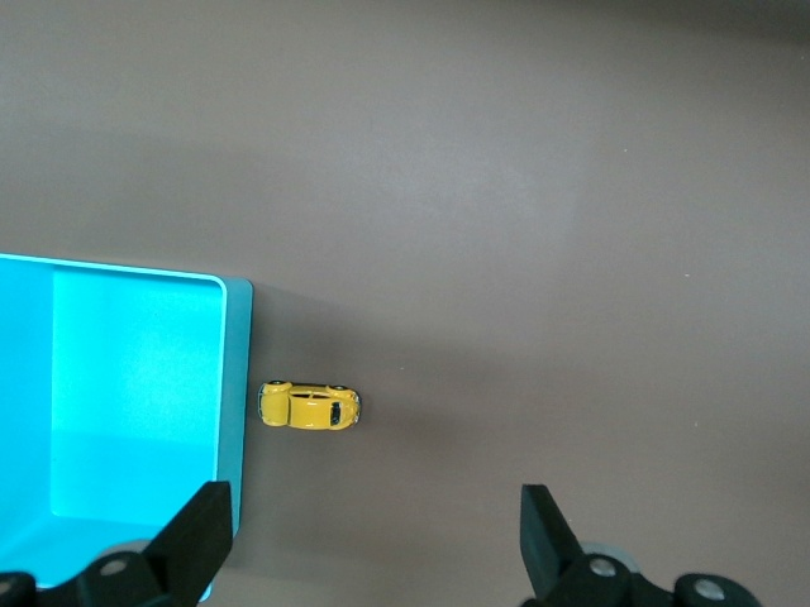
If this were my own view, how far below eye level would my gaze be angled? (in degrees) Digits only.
84
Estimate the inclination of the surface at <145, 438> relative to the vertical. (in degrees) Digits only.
89
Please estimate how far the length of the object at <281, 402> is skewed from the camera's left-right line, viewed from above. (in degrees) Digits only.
2
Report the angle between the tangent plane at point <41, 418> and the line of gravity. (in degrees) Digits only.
3
